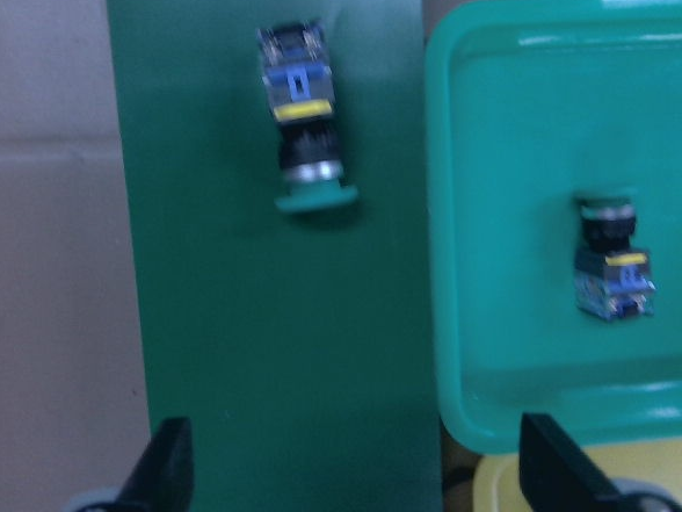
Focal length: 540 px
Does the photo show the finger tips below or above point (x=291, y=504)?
Above
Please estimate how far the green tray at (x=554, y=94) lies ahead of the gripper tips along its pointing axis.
0.186 meters
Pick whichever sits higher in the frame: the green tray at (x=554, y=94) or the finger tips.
The green tray at (x=554, y=94)
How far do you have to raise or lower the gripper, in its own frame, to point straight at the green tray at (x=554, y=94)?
Up by 0.128 meters
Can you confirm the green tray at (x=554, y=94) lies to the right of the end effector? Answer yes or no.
Yes
